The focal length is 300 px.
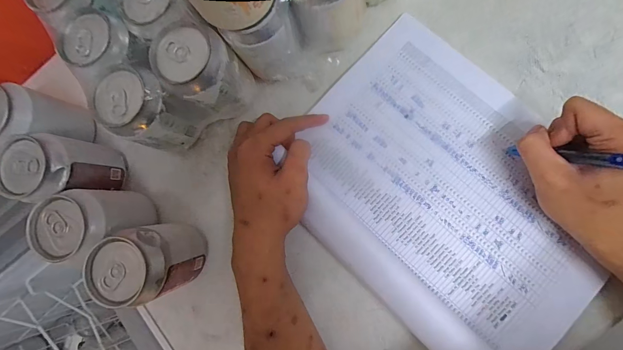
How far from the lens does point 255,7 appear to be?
0.222 m

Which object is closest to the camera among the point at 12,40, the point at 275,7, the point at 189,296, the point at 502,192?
the point at 275,7

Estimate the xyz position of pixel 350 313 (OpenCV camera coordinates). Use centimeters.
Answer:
(3.9, 13.7, 30.2)

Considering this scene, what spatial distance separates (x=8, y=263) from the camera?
49.4 cm

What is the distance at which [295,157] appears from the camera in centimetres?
26.3

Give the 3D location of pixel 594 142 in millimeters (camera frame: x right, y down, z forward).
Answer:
(202, -23, 217)

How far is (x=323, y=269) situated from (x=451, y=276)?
0.118 m

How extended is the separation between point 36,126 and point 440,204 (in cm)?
38.5

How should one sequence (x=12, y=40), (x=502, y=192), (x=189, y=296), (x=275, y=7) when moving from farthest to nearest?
(x=12, y=40) → (x=189, y=296) → (x=502, y=192) → (x=275, y=7)

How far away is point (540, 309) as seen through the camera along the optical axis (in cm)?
26.2

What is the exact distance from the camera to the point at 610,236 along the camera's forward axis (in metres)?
0.227

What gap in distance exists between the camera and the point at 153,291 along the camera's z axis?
25.0 cm

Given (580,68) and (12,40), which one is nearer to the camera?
(580,68)

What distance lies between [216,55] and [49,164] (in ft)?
0.584

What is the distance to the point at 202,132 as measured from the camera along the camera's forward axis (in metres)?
0.337

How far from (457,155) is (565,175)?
0.272ft

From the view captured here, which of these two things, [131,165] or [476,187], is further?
[131,165]

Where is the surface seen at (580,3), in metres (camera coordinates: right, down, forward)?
(0.258, -0.165, 0.293)

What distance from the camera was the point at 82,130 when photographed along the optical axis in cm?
33.6

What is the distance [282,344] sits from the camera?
0.248 meters

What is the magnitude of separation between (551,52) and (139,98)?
38.2cm

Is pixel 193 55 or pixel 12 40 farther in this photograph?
pixel 12 40

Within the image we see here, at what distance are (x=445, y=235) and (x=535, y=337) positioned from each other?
10.9 centimetres
